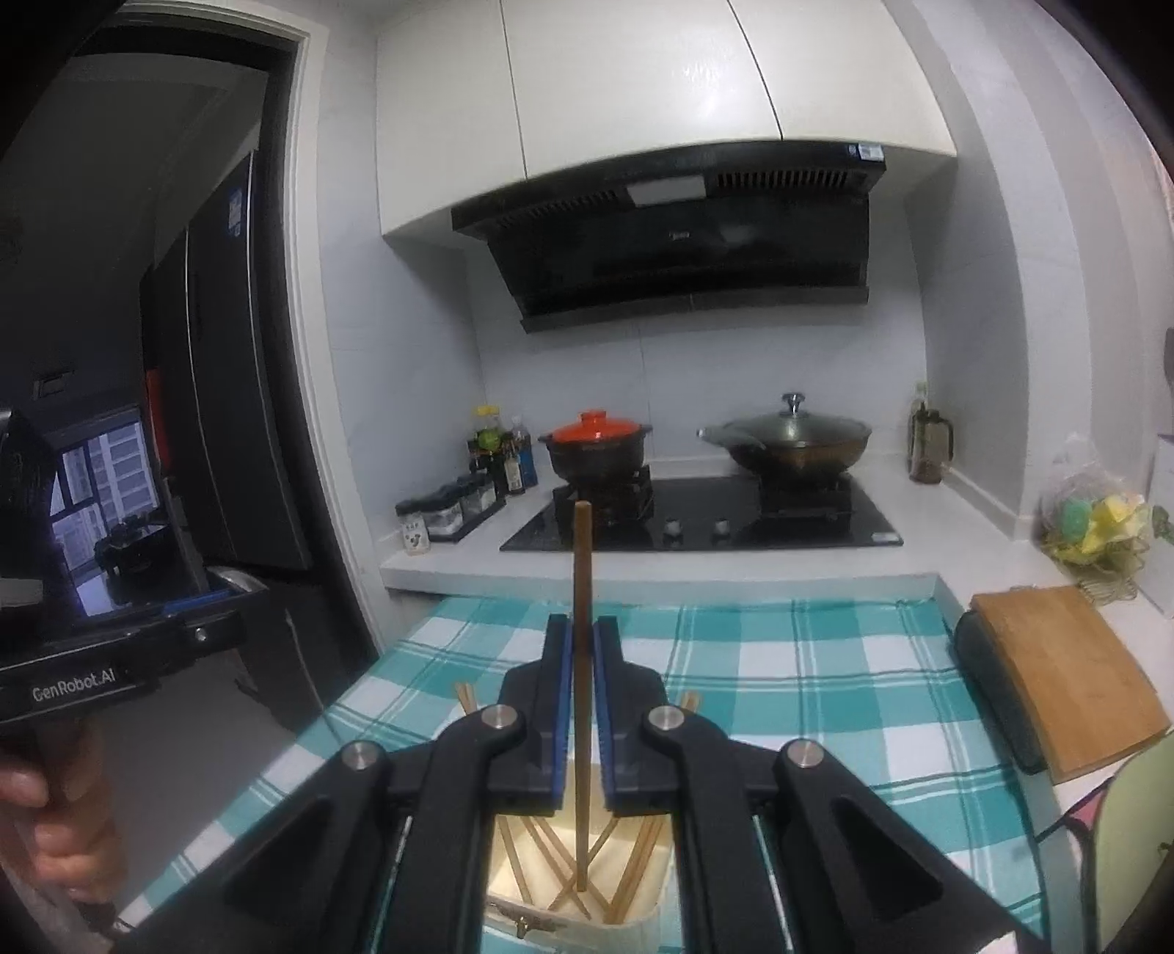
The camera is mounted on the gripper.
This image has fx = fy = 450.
- Can I get the width of the red-lidded pot? In inches, please. A rough figure will do.
- Approx. 8 inches.
